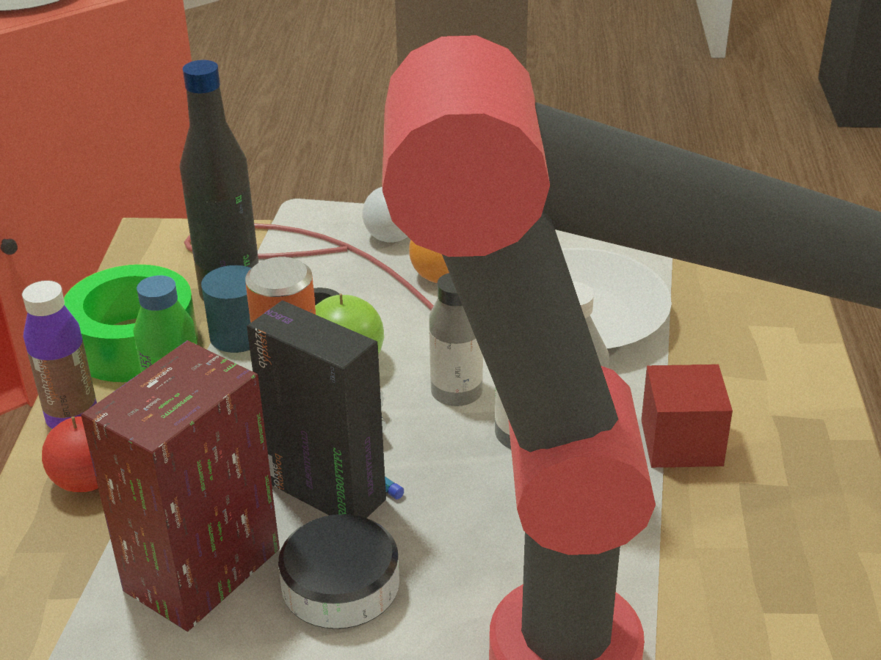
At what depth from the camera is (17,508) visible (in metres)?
1.003

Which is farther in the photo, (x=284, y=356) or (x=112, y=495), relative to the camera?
(x=284, y=356)

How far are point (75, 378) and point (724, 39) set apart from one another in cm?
277.6

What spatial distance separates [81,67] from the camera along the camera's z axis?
6.886 ft

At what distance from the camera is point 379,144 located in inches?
124.07

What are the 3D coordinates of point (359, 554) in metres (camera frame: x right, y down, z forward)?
(-0.057, 0.159, 0.911)

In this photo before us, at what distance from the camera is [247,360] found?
1148mm

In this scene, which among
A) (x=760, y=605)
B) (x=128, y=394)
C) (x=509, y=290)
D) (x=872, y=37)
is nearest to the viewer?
(x=509, y=290)

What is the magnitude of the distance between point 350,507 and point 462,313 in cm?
18.6

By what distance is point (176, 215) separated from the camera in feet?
7.724

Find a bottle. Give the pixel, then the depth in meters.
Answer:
(214, 179), 1.132 meters

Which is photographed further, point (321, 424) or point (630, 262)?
point (630, 262)

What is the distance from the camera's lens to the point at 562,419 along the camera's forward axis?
705mm

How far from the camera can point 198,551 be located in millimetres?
877

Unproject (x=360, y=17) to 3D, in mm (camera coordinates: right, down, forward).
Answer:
(-235, -917, 3773)

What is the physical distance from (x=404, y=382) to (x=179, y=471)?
1.066ft

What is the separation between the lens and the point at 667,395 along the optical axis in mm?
1010

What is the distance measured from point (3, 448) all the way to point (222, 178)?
1325mm
